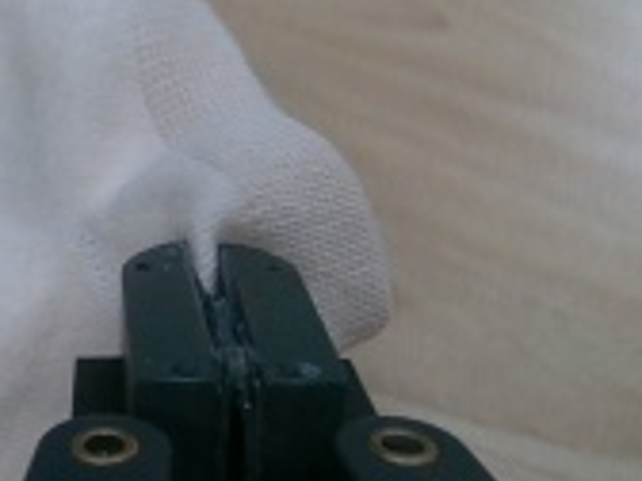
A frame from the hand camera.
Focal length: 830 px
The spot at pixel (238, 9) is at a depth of 17.5 cm.
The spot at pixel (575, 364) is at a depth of 14.0 cm.
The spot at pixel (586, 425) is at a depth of 13.5 cm.
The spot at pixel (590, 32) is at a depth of 17.8 cm.
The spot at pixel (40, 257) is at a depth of 9.5 cm.
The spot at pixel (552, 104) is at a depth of 16.8 cm.
